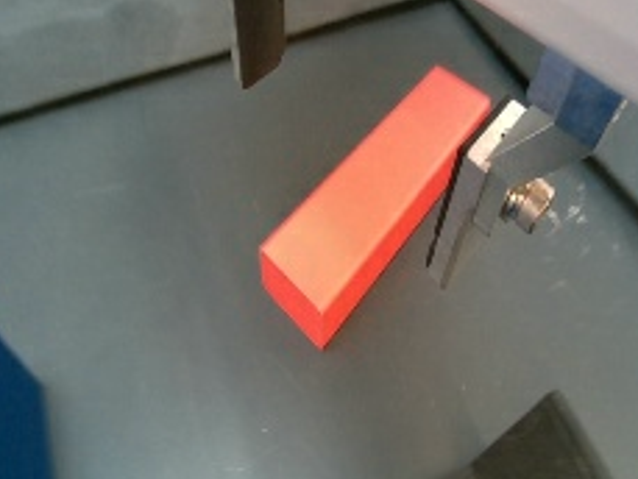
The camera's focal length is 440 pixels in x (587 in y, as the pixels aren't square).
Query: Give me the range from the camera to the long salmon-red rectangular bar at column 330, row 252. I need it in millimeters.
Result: I'd say 202 millimeters.
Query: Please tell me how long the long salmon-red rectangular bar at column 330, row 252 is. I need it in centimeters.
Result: 15.2 centimeters end to end.
